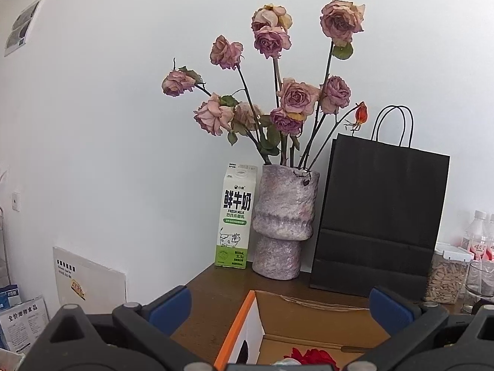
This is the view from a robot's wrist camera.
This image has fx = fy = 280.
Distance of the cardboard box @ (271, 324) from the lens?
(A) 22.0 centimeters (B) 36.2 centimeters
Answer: B
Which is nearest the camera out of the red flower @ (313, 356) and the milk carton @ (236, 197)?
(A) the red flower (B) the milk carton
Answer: A
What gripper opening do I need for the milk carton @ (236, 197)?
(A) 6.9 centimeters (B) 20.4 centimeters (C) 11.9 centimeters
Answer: A
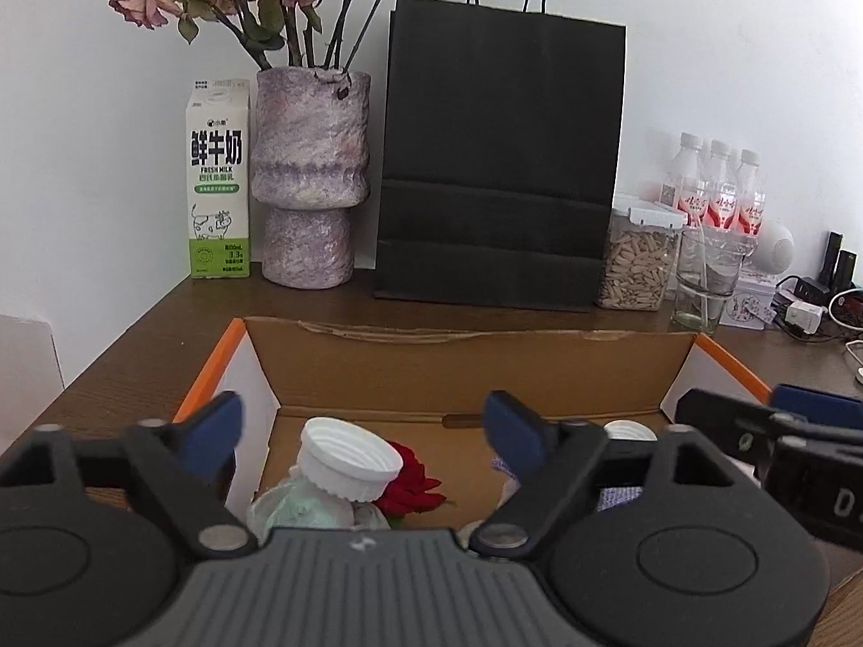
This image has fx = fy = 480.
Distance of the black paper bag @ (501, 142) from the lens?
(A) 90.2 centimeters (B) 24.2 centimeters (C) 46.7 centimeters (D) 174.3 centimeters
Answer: C
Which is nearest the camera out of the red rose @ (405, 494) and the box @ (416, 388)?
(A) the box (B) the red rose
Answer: B
